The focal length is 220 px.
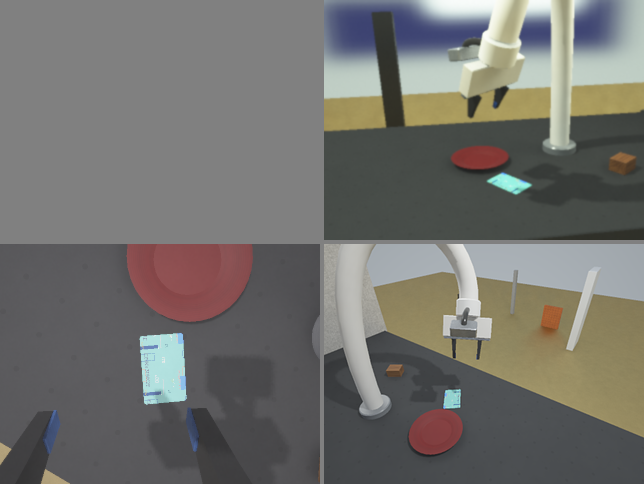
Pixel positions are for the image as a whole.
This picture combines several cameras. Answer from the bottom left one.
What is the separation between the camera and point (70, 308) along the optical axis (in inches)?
9.64

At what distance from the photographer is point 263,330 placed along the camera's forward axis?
30.0 cm

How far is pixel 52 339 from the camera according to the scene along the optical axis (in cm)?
24.7

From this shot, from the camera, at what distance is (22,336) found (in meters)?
0.24

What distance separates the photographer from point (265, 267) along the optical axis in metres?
0.28

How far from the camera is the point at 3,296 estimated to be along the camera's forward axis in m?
0.23

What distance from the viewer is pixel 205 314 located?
26.6cm

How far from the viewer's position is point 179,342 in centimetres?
28.0

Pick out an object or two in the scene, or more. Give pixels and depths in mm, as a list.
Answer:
- card [163, 368]: 282 mm
- plate [189, 255]: 259 mm
